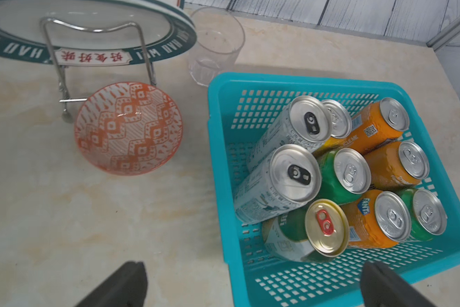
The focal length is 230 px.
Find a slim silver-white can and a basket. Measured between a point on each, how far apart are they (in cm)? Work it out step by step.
Slim silver-white can: at (283, 183), depth ≈ 21.3 cm
Basket: at (288, 294), depth ≈ 24.9 cm
Offset in the image plane ≈ 11.8 cm
Depth offset = 24.9 - 21.3 = 3.6 cm
Distance = sqrt(offset in the image plane^2 + depth offset^2) = sqrt(11.8^2 + 3.6^2) = 12.3 cm
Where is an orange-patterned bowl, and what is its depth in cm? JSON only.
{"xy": [129, 126], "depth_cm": 31.8}
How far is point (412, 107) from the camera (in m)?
0.385
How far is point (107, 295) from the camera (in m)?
0.071
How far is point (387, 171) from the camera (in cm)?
32.8
